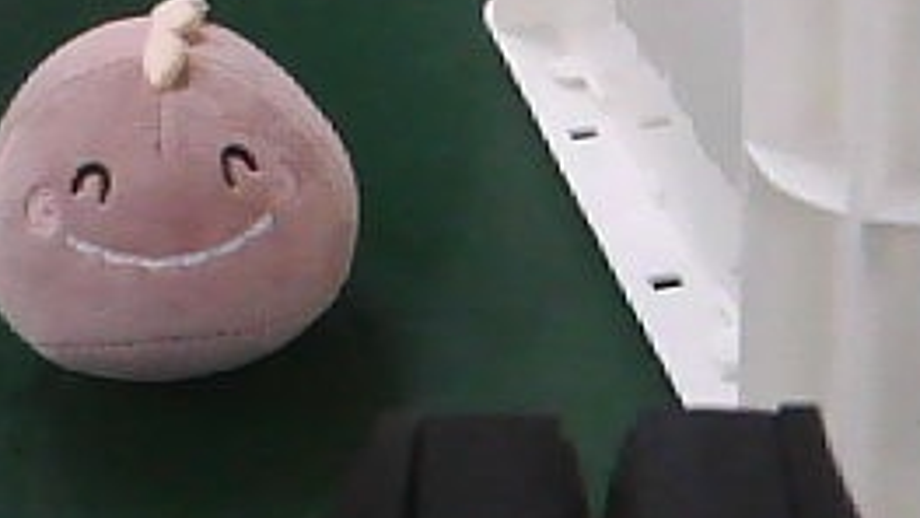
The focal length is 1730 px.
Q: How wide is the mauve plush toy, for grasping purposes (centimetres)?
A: Just about 7.8 cm.
